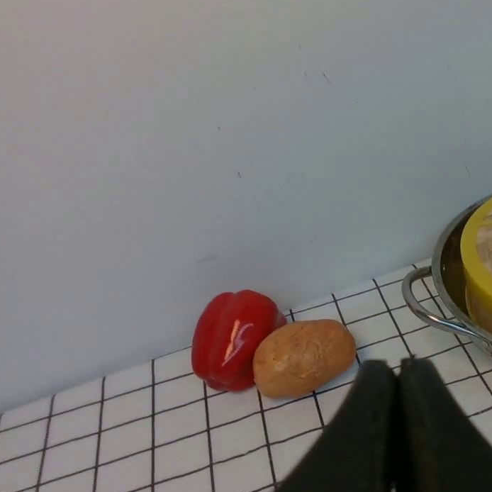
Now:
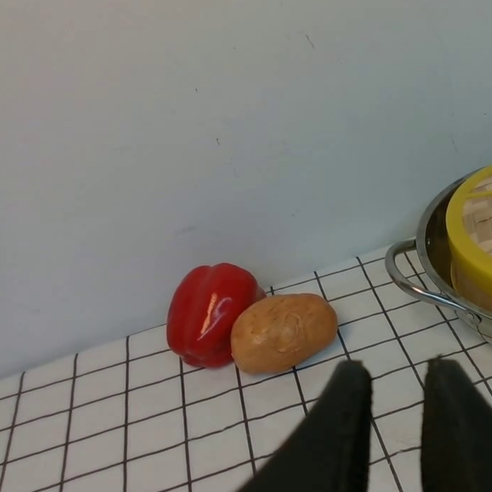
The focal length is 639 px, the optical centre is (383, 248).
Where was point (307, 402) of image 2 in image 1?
[326, 424]
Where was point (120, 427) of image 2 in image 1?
[147, 451]
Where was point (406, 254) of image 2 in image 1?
[422, 280]
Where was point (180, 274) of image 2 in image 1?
[203, 300]
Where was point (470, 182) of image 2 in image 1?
[484, 209]
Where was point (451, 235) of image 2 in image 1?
[466, 262]
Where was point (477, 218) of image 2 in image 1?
[491, 246]
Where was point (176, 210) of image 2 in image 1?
[198, 237]
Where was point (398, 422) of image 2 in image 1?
hidden
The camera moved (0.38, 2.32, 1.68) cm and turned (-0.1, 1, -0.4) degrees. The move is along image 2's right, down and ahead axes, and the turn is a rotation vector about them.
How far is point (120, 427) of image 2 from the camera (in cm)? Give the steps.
In image 1: (147, 451)
Lens distortion: small
With the camera's turn undone = (147, 451) rotated by (0.1, -1, 0.4) degrees = (133, 449)
Disparity in y = 449 - 427 = 22 px
Pixels from centre = 449 - 248 = 201 px
Depth = (focal length * move down - pixels from centre * move ahead) / disparity = (639 * 2.32 - 201 * 1.68) / 22 = (1482.48 - 337.68) / 22 = 1144.8 / 22 = 52.0 cm
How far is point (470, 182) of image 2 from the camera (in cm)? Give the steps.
In image 1: (484, 209)
Lens distortion: small
With the camera's turn undone = (484, 209) rotated by (0.1, -1, 0.4) degrees = (473, 209)
Disparity in y = 209 - 182 = 27 px
Pixels from centre = 209 - 248 = -39 px
Depth = (focal length * move down - pixels from centre * move ahead) / disparity = (639 * 2.32 - (-39) * 1.68) / 27 = (1482.48 - (-65.52)) / 27 = 1548 / 27 = 57.3 cm
